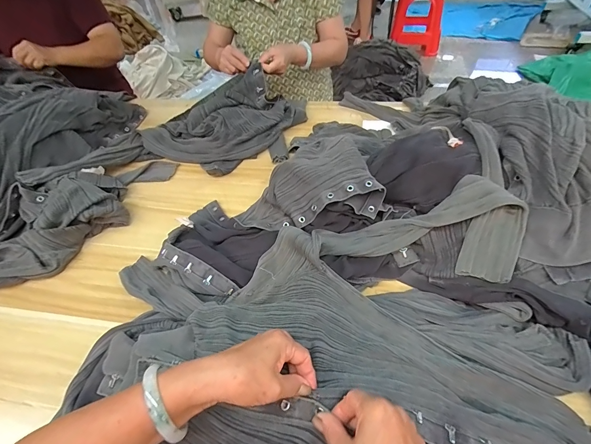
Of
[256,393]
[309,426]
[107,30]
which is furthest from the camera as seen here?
[107,30]

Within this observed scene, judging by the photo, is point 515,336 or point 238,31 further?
point 238,31

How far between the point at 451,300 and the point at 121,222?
61.5 cm

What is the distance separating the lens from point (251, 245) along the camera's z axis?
0.523 metres

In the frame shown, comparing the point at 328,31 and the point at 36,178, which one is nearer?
the point at 36,178

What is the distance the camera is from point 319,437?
1.047 feet

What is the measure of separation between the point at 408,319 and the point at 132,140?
0.735 m

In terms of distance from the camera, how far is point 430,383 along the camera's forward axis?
1.162 feet

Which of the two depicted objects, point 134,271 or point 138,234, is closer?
point 134,271

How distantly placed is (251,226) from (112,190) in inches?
12.97

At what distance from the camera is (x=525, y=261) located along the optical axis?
43.8cm

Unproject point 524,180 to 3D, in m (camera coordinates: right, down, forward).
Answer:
(0.342, -0.062, 0.459)

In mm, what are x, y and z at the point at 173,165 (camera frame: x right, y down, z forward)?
(-289, -133, 727)

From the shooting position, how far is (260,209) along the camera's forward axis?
23.08 inches

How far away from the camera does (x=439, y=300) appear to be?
0.463 meters

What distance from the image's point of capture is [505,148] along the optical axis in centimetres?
49.0

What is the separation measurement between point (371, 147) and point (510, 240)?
0.288 metres

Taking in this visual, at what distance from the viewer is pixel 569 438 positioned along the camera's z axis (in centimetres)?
34.4

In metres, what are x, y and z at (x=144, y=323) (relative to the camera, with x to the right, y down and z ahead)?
(-0.221, 0.148, 0.451)

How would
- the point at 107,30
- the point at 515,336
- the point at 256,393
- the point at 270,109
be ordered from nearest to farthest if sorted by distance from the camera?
1. the point at 256,393
2. the point at 515,336
3. the point at 270,109
4. the point at 107,30

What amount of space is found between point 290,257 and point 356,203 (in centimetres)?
14.0

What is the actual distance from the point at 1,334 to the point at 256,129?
59.8 cm

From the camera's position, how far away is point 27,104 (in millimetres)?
662
